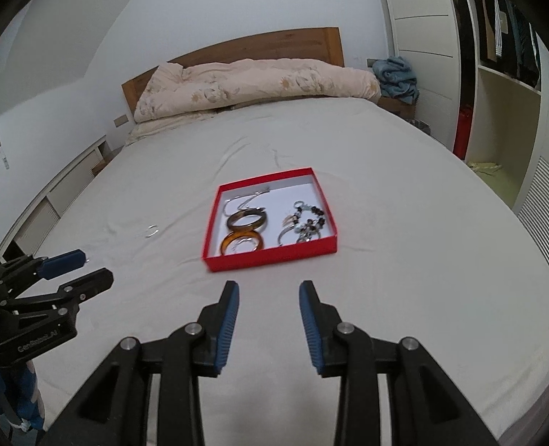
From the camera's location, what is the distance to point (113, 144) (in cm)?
171.7

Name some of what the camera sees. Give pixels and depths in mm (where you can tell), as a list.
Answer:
- red tray [268, 261]: 324 mm
- open wardrobe [507, 94]
- wooden headboard [272, 40]: 1235 mm
- rolled quilt [254, 83]: 1109 mm
- pale bedsheet [398, 203]: 386 mm

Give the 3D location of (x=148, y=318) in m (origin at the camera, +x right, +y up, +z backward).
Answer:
(-0.199, -0.150, -0.285)

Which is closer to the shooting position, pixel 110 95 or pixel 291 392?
pixel 291 392

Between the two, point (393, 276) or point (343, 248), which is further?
point (343, 248)

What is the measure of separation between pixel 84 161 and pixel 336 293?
2.190m

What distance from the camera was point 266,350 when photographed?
0.235 m

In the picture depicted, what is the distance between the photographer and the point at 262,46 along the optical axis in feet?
4.143

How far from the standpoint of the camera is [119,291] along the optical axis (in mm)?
333

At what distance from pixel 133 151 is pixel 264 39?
48.29 inches

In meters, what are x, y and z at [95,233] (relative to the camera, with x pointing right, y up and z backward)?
(-0.539, -0.028, -0.505)

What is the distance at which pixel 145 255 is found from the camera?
1.295 feet

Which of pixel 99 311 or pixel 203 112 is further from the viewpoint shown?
pixel 203 112

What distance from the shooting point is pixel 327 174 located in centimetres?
49.7

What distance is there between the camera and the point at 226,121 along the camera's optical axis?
1.049 m

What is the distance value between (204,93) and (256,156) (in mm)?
874

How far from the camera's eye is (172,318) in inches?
11.17
